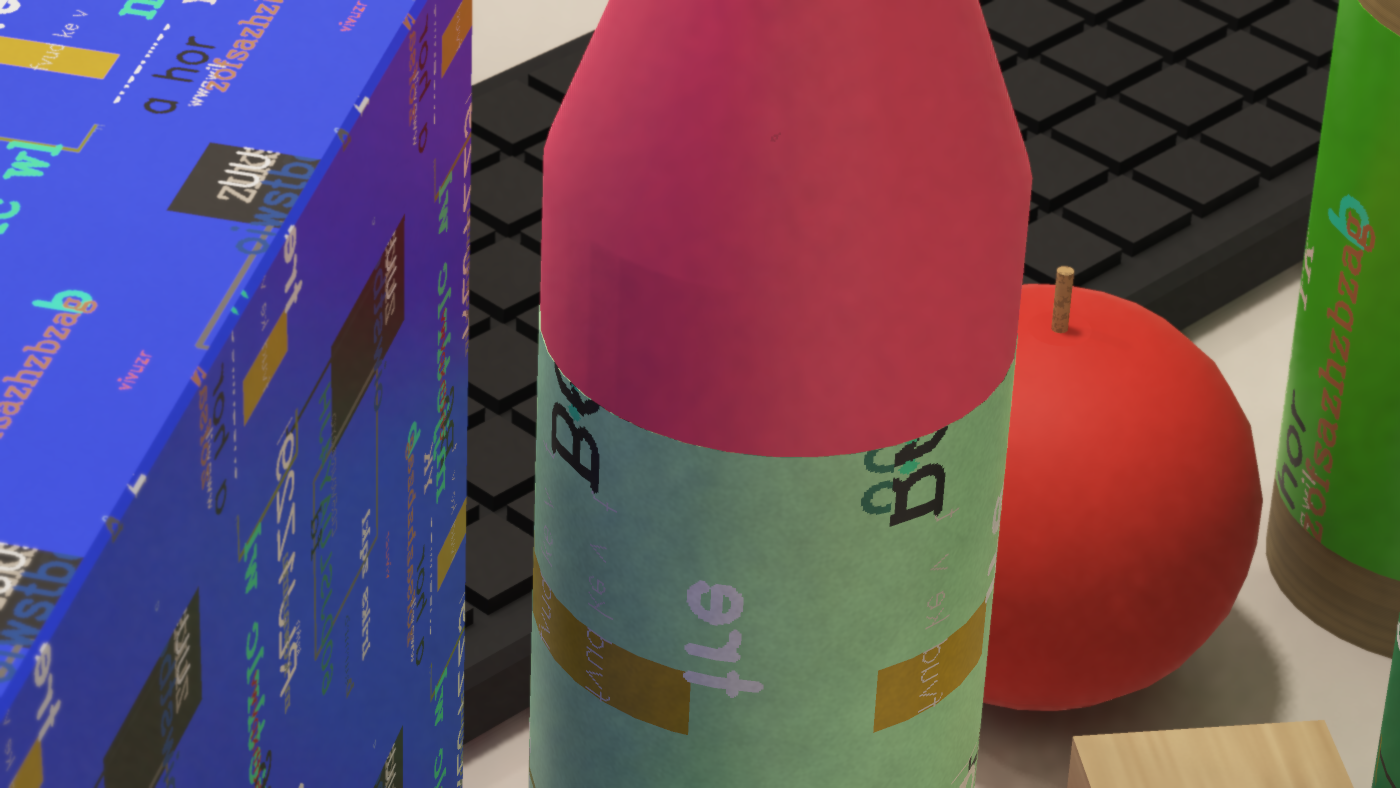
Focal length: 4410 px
Input: Please tell me the depth of pixel x=340, y=702 as seen from the camera. [centimetres] Number only.
Output: 48.3
Input: Depth reading at pixel x=1066, y=255 (centimetres)? Number only.
Output: 75.4
Input: Estimate the true distance between pixel x=1066, y=255 and pixel x=340, y=702. [centimetres] Number only.
Output: 29.6
Input: Quick one: depth of pixel x=574, y=464 (centimetres)? Number only.
Output: 54.6
Input: Give me the depth of pixel x=1034, y=213. [centimetres] Number only.
Output: 76.8
Input: Pixel x=899, y=438 is how far from pixel x=1034, y=213 (centimetres)? Number only.
Output: 24.1
